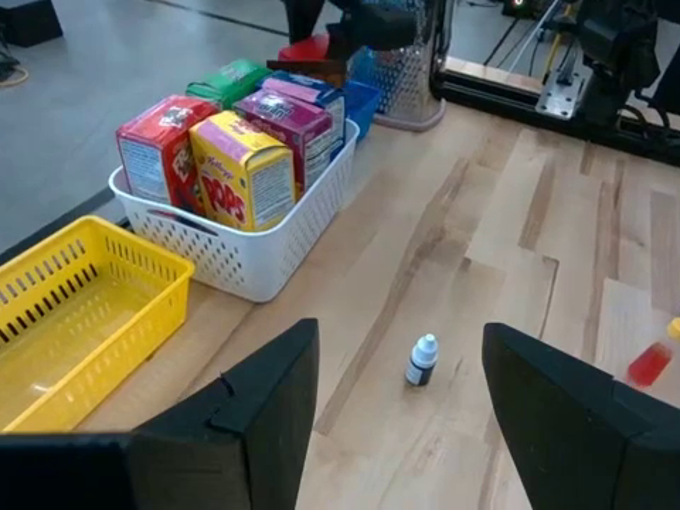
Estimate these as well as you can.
Estimate the true distance between pixel (148, 191) and pixel (26, 36). Give it in cm.
312.3 centimeters
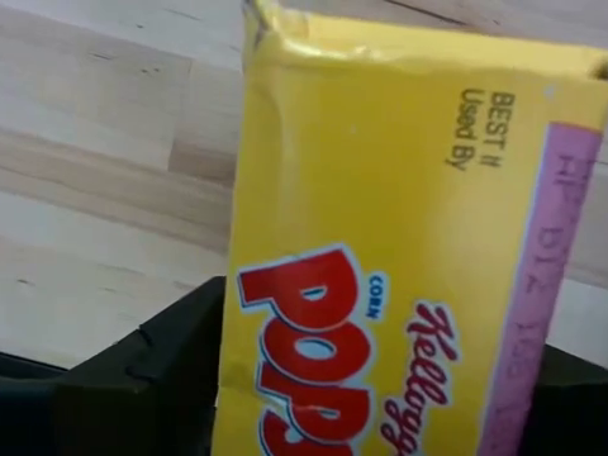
Estimate the true distance between pixel (222, 88) and pixel (167, 435). Give it in cm.
12.9 centimeters
